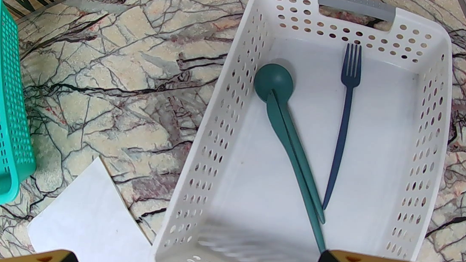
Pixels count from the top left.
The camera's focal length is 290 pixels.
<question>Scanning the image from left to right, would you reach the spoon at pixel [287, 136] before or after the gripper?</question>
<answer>after</answer>
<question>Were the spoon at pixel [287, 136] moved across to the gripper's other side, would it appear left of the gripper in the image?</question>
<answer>yes</answer>
